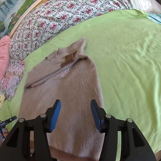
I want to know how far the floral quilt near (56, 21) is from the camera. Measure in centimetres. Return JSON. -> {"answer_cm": 41.1}
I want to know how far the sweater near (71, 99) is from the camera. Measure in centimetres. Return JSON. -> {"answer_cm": 19.4}
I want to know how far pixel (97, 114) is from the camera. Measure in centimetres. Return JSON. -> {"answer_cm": 8.0}
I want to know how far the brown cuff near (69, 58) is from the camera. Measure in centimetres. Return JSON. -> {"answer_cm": 29.8}
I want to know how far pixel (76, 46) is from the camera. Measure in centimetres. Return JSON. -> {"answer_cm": 35.1}
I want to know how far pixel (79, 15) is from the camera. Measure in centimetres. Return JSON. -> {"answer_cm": 38.8}
